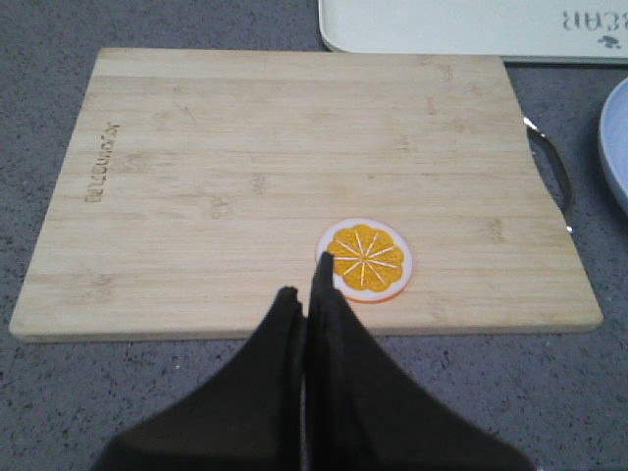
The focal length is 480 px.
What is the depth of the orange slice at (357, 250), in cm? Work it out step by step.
Real size: about 5.8 cm
Edge pixels: (332, 225), (400, 293)
Size in pixels = sqrt((400 - 332)^2 + (293 - 225)^2) = 96 px
Distance from the camera = focal length * real size / size in pixels = 480 * 5.8 / 96 = 29.0 cm
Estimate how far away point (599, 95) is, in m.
0.412
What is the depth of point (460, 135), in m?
0.354
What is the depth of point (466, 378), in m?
0.269
